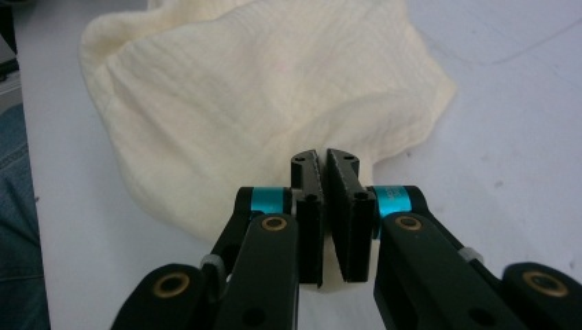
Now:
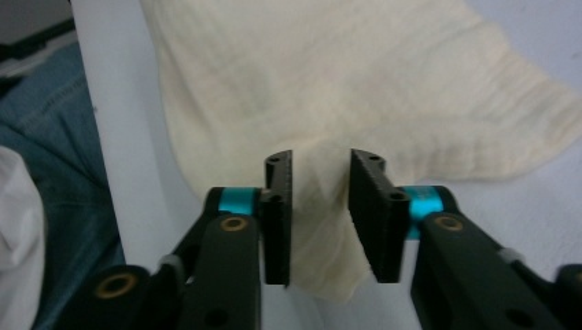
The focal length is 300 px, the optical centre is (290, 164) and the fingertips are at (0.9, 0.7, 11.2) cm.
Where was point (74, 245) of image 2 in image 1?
[18, 319]
